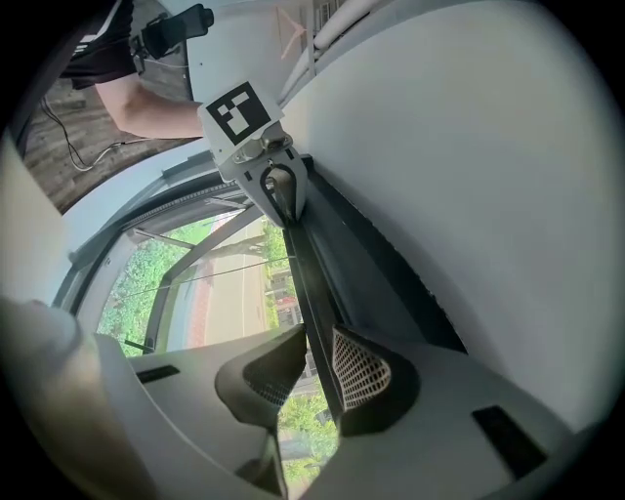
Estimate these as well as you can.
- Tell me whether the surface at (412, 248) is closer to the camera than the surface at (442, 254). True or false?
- false
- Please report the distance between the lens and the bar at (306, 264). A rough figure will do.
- 0.16 meters
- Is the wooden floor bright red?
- No, it's greyish brown.
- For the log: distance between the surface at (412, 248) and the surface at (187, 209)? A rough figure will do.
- 0.66 meters
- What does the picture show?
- A fisheye view of gripper jaws beside a window frame, with a person's arm reaching toward another device that carries a black-and-white square tag.
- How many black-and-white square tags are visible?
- There is one black-and-white square tag.
